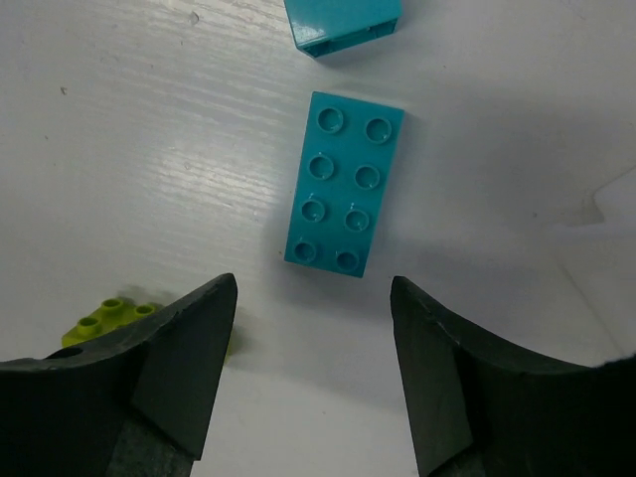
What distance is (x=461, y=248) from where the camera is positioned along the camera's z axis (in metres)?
0.157

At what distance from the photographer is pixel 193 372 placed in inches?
4.17

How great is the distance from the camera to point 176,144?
0.155 metres

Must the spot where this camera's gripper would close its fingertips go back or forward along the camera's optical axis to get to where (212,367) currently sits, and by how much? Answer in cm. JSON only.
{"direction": "back", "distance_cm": 2.7}

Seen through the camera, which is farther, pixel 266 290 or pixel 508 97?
pixel 266 290

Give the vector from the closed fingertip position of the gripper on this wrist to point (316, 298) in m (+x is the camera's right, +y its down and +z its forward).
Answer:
(0.001, 0.009, 0.023)

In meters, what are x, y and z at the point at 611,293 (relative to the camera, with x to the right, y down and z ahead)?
(0.116, 0.023, 0.156)

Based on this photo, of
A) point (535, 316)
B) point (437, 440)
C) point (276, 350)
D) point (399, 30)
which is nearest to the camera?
point (437, 440)

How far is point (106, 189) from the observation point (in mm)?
166

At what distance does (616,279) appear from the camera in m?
0.154

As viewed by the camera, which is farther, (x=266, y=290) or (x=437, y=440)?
(x=266, y=290)

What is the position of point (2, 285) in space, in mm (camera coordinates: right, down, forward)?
(-159, 24, 190)

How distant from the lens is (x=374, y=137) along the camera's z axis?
13.0 centimetres

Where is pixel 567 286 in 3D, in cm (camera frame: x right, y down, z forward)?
(9.9, 2.1, 15.8)

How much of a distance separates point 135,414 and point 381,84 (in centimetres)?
12.4

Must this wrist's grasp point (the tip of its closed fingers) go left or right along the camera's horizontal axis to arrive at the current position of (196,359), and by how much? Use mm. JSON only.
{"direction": "left", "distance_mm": 31}

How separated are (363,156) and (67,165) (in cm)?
12.6

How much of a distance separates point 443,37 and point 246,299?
131 mm

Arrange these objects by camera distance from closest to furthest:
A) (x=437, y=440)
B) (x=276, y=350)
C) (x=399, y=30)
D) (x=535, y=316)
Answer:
(x=437, y=440) < (x=399, y=30) < (x=535, y=316) < (x=276, y=350)

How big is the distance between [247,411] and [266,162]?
129mm

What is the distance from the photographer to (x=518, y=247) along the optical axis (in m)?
0.155

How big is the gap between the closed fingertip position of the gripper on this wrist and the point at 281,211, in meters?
0.033

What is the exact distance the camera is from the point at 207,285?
0.132 metres

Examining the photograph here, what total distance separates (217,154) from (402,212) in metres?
0.077

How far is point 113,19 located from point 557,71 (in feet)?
0.523

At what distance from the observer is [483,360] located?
0.232 ft

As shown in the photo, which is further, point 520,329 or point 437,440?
point 520,329
